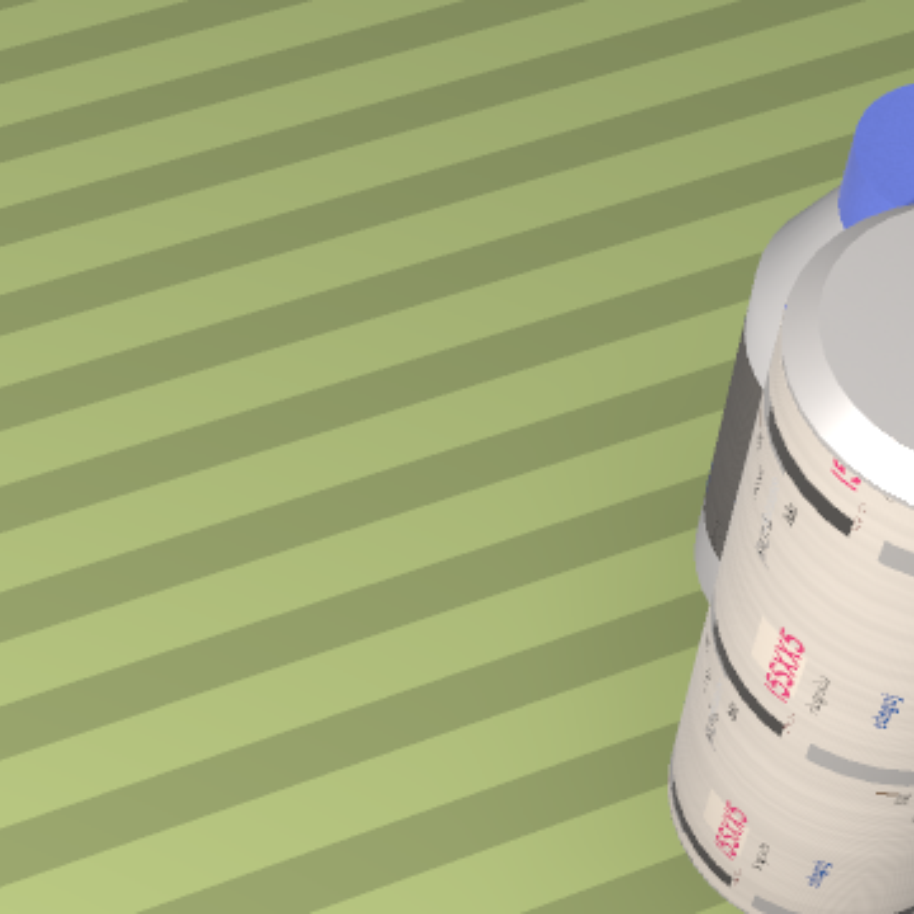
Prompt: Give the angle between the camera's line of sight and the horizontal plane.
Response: Approx. 55 deg.

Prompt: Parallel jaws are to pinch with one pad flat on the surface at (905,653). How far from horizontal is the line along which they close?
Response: Approx. 0 deg.

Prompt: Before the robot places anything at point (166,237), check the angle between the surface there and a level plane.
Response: Approx. 0 deg.

